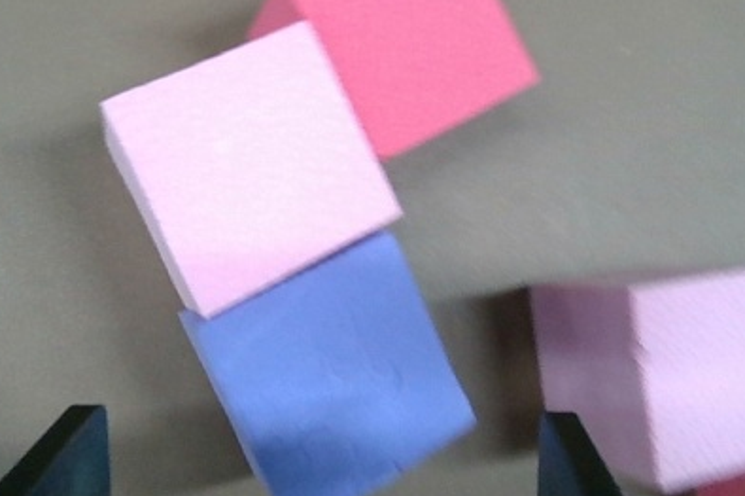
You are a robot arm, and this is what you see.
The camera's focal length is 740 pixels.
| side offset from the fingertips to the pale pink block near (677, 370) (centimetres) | right by 10.3 |
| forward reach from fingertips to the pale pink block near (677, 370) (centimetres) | 5.7 |
